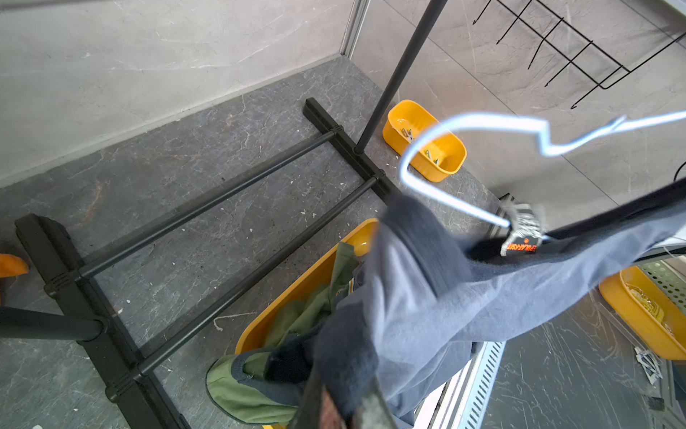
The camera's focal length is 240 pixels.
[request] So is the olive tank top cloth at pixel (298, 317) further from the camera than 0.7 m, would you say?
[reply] no
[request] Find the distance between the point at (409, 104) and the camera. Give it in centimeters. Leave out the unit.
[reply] 74.6
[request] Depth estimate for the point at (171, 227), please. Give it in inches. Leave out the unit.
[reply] 16.7
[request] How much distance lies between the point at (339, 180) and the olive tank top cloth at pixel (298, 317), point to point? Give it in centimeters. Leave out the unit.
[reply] 32.3
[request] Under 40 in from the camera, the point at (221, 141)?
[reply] yes
